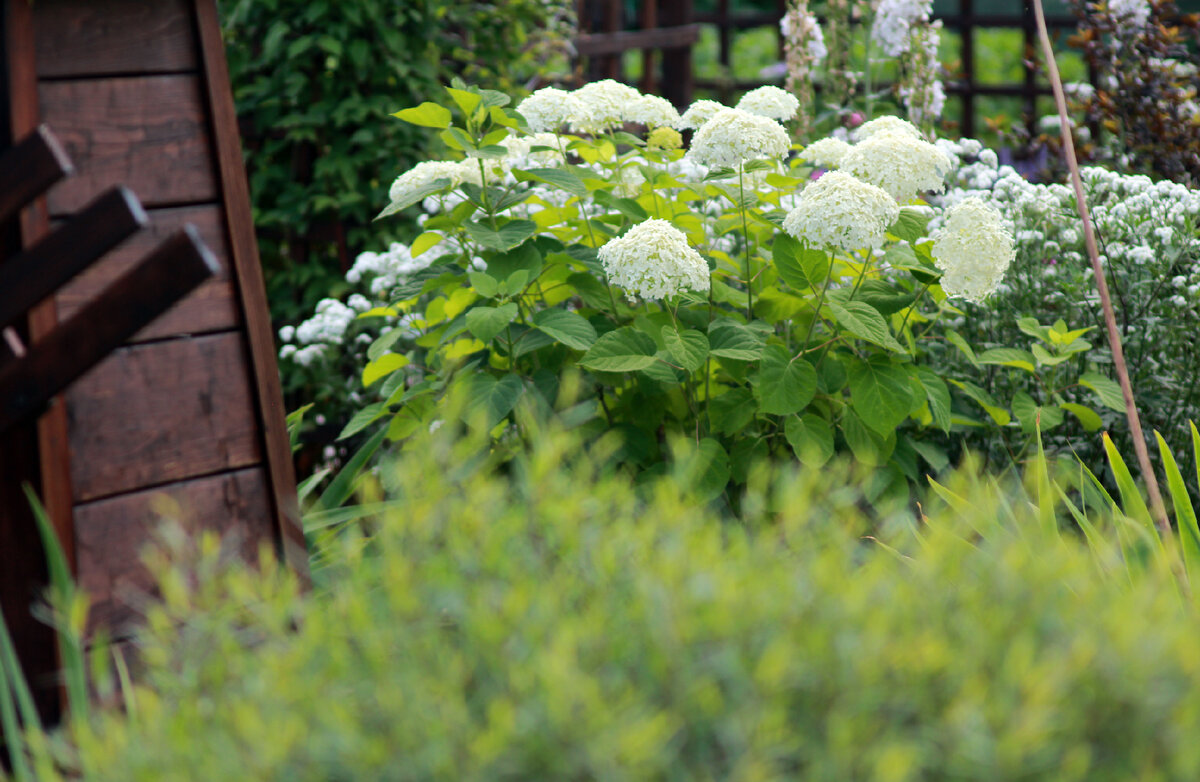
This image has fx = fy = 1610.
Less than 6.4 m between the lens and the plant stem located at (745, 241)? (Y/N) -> Y
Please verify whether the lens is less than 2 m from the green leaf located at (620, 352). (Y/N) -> N
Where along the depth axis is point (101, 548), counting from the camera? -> 2.07 m
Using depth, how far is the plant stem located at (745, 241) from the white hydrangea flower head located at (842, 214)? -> 0.38 m
